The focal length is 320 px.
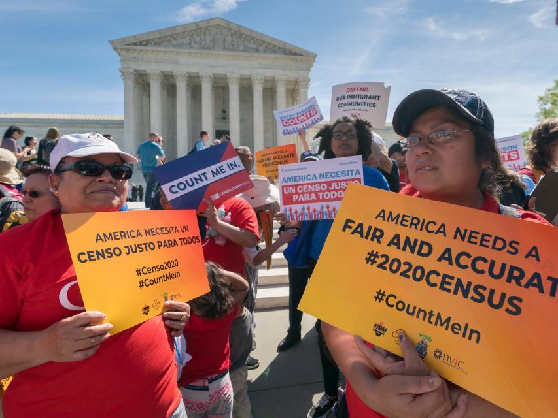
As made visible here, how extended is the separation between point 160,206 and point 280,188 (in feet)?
4.19

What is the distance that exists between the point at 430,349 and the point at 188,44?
37.0 m

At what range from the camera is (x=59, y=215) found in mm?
1616

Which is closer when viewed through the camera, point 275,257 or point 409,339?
point 409,339

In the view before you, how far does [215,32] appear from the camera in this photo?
32.8m

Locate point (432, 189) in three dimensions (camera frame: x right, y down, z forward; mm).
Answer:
(624, -81, 1292)

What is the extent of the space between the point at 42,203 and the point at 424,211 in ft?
10.0

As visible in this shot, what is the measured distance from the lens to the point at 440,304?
3.34ft

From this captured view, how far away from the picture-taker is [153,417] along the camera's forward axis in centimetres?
153

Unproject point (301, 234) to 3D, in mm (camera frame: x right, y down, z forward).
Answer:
(232, 257, 3218)

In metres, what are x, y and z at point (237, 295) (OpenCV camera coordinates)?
(-0.34, 0.71, 2.65)

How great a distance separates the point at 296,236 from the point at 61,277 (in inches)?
87.2

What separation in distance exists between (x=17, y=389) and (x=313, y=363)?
3.08 metres

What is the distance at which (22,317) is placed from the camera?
1.38 m

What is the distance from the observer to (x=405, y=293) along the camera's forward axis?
1067mm

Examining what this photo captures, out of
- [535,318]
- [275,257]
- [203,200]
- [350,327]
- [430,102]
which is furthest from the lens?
[275,257]

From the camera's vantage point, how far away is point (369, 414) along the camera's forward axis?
45.2 inches

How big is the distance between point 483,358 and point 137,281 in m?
1.35

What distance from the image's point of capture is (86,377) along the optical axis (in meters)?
1.38

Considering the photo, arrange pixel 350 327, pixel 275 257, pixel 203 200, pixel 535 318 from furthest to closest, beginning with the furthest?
pixel 275 257
pixel 203 200
pixel 350 327
pixel 535 318

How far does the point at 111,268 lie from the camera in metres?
1.40

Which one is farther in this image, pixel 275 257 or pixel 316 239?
pixel 275 257
